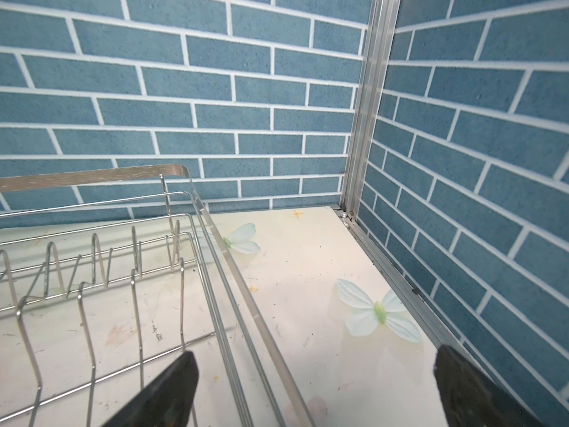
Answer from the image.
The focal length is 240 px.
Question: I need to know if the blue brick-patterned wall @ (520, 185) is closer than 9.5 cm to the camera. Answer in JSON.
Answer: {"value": false}

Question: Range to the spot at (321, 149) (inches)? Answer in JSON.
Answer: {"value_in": 19.3}

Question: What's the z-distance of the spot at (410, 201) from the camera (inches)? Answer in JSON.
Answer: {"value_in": 14.6}

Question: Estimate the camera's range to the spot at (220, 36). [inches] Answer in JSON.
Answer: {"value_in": 14.8}

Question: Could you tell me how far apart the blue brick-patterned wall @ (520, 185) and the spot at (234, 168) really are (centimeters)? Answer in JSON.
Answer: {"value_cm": 41.5}

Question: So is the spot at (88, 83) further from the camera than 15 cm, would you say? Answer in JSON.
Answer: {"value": true}

